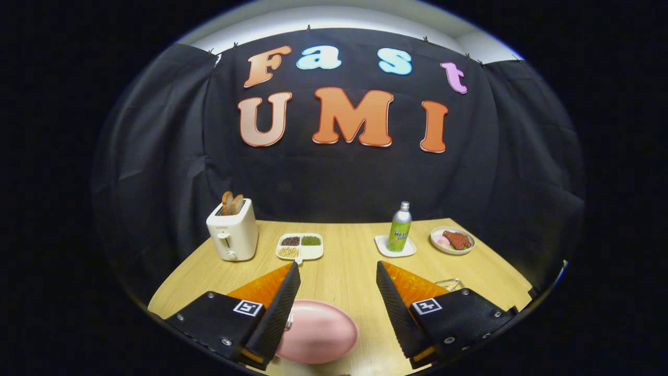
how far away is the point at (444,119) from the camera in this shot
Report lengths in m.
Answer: roughly 0.632 m
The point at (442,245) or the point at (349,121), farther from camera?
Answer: the point at (349,121)
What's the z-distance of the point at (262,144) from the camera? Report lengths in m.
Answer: roughly 0.711 m
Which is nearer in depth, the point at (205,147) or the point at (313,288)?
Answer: the point at (313,288)
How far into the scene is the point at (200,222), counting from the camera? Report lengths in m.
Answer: roughly 0.723 m
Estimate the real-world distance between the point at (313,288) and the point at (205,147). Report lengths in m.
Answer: roughly 0.955 m
